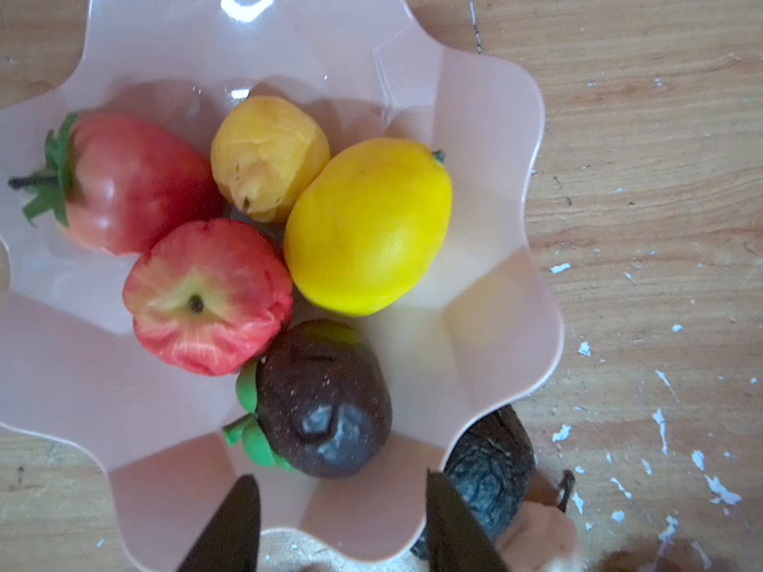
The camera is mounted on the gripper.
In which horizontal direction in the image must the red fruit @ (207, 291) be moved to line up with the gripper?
right
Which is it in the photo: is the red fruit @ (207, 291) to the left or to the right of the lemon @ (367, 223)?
left
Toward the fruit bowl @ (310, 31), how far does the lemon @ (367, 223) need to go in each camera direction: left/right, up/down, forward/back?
0.024 metres left; 0.087 metres up; 0.031 metres forward
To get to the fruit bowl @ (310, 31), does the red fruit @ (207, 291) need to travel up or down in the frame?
up
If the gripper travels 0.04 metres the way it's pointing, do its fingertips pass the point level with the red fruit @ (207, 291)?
no
